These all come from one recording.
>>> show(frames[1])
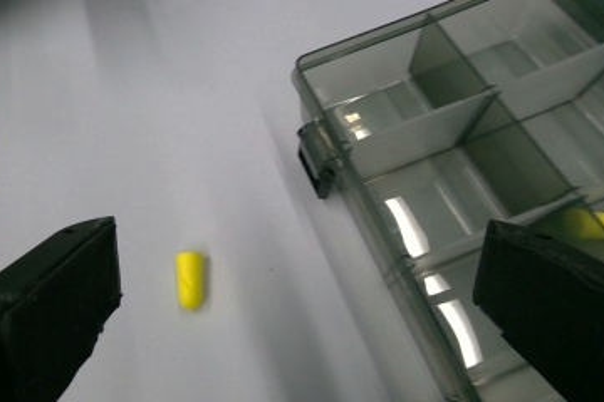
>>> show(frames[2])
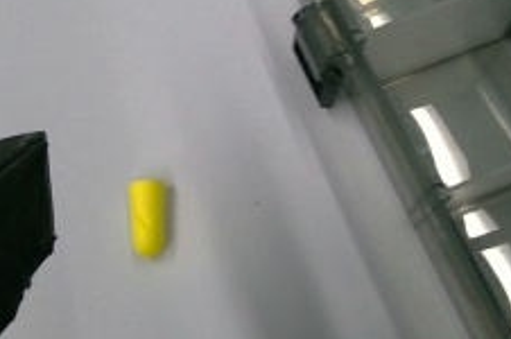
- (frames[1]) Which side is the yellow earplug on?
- left
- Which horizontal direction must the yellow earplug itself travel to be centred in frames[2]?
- right
